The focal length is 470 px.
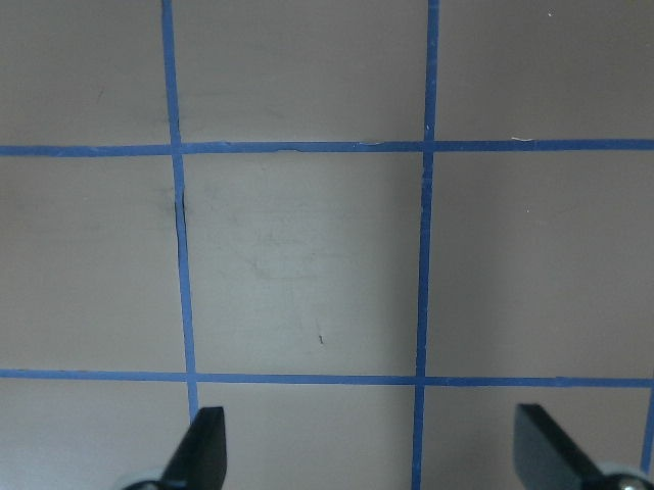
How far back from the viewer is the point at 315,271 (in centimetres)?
47.1

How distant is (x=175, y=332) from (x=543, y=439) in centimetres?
42.8

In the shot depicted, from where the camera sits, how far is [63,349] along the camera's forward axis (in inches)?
19.70

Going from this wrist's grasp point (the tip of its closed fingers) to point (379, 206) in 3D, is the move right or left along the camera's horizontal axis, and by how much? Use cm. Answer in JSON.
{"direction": "right", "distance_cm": 3.5}

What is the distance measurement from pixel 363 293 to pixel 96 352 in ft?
0.948

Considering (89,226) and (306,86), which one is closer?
(306,86)

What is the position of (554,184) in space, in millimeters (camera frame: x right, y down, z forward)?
(210, -56, 445)

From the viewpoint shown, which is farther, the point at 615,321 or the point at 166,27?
the point at 615,321

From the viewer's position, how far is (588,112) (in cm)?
43.1

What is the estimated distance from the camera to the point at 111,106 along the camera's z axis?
44.8 centimetres

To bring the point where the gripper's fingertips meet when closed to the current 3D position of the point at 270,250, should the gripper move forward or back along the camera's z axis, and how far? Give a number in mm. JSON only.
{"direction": "forward", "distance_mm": 309}

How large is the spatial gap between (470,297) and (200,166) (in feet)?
0.964

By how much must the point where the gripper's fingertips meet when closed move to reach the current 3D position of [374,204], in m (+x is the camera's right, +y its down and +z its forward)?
(0.030, -0.097, 0.295)

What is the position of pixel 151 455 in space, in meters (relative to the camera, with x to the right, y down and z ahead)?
(-0.198, 0.234, 0.521)

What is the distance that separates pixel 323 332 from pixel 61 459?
33.4cm

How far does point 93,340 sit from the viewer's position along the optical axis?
49.7 cm

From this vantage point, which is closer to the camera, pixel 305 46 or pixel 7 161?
pixel 305 46

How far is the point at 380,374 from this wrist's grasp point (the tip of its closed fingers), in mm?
341

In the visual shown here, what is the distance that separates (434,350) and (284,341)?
0.154 meters

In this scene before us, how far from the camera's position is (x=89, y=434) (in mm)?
519

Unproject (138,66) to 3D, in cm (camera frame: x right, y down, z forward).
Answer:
(-18.0, -16.6, 44.0)

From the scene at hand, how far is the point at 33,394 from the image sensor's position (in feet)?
1.682

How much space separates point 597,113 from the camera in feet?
1.413

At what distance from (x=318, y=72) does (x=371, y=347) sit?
274mm

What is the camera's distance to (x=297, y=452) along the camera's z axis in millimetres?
512
